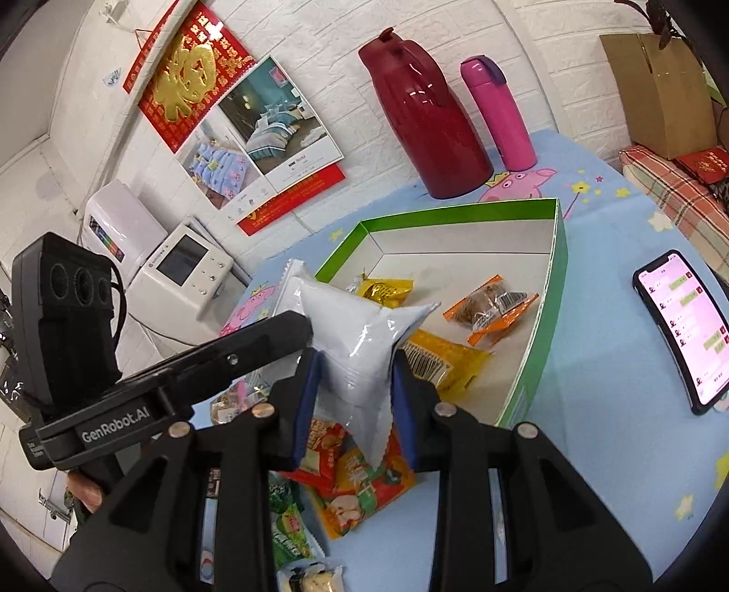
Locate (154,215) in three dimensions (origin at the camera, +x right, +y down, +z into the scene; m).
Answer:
(-0.702, -0.252, 0.796)

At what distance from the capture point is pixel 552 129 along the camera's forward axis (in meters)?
0.400

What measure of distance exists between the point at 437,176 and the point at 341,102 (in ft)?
0.841

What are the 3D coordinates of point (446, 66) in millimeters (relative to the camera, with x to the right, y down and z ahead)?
(179, -416, 385)

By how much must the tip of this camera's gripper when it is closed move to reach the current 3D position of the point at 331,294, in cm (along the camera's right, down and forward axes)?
(-1.1, -3.3, 0.2)

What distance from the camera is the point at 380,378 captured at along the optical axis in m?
0.109

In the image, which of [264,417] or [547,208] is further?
[547,208]

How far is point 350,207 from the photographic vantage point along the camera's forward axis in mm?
658

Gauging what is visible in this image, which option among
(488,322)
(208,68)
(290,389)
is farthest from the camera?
(208,68)

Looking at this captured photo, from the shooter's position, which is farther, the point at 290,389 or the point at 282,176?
the point at 282,176

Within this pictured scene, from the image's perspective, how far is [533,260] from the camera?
247mm

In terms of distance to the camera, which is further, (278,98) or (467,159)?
(278,98)

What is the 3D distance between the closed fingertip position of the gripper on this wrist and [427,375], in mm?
97

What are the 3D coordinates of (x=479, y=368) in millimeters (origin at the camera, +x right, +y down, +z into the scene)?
(100, 65, 198)

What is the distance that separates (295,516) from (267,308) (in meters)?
0.449

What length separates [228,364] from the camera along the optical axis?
0.349ft

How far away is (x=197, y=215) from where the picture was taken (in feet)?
2.501

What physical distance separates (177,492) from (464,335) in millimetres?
253

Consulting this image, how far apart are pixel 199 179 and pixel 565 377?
84.0cm

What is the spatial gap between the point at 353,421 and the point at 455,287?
0.722ft

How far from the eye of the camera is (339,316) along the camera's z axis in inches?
4.80

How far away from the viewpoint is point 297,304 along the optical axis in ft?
0.458

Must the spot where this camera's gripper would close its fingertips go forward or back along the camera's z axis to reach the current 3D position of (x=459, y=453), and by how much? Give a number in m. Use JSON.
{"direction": "back", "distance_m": 0.072}

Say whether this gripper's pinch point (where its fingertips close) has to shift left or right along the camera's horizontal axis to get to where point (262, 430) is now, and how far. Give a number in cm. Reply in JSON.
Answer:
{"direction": "left", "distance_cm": 2.6}

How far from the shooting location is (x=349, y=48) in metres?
0.395

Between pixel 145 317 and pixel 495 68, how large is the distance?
3.840 feet

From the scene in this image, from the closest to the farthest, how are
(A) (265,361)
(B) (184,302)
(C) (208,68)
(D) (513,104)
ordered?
(A) (265,361)
(D) (513,104)
(C) (208,68)
(B) (184,302)
